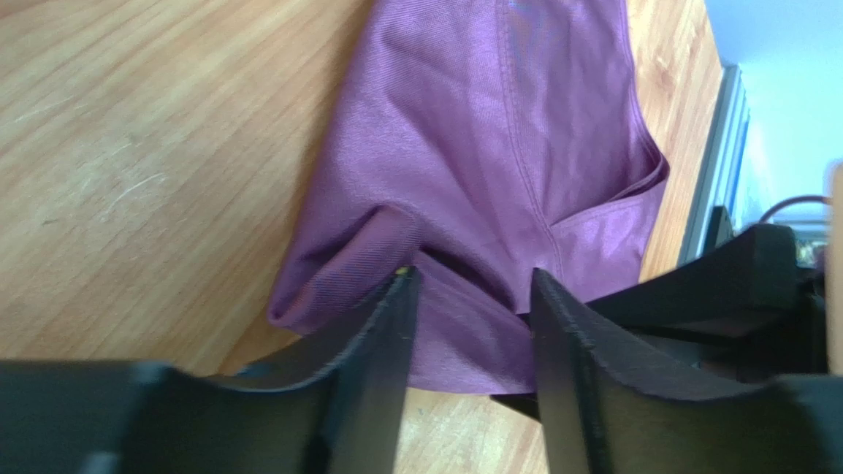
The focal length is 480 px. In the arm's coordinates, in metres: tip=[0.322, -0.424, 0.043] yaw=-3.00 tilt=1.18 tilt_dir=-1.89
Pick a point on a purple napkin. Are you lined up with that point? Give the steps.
Purple napkin: at (491, 177)
Spot straight below the gripper: (412, 278)
Offset right in the image ≈ 0.040 m
Offset up in the image ≈ 0.043 m
Image right, in the arm's axes = (cos(yaw), sin(yaw)) = (cos(-3.00), sin(-3.00)) = (-0.990, -0.141)
Image up, in the arm's axes = (-sin(yaw), cos(yaw)) = (0.141, -0.990)
Move = offset right * image right + offset up * image up = 0.040 * (-0.990, -0.141) + 0.043 * (0.141, -0.990) = (-0.034, -0.048) m
Target = tip + move = (0.322, -0.424) + (-0.034, -0.048) = (0.288, -0.472) m
Distance to move = sqrt((-0.034)^2 + (-0.048)^2) = 0.059 m
Lined up (within 0.02 m)? 0.059 >= 0.02, so no
